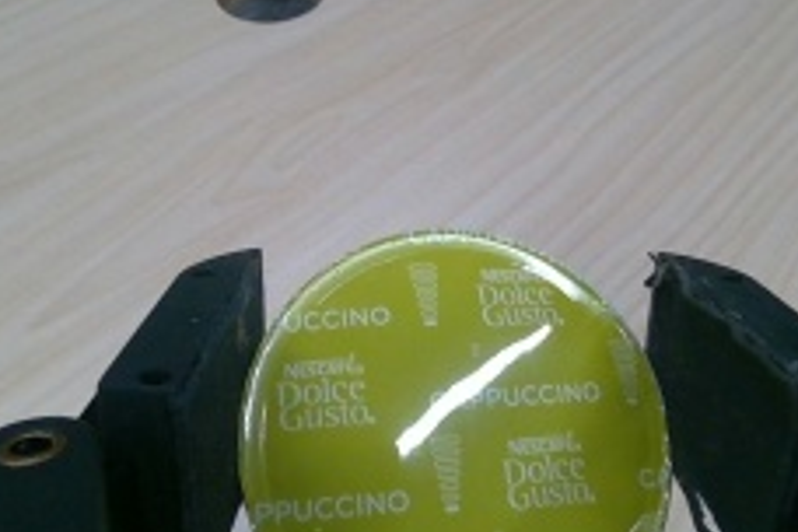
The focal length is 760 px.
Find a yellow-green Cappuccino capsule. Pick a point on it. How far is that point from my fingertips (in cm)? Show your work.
Where the fingertips would meet: pixel (460, 323), depth ≈ 11.4 cm
Yellow-green Cappuccino capsule: pixel (453, 439), depth ≈ 7.7 cm
Ahead = object depth − fingertip depth = 7.7 − 11.4 = -3.7 cm
Right of the fingertips ≈ -0.4 cm
Down from the fingertips ≈ 0.9 cm
Total distance = √(ahead² + right² + down²) = √((-3.7)² + (-0.4)² + 0.9²) = 3.8 cm
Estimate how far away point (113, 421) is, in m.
0.069
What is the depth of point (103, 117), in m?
0.298
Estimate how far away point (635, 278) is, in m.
0.257
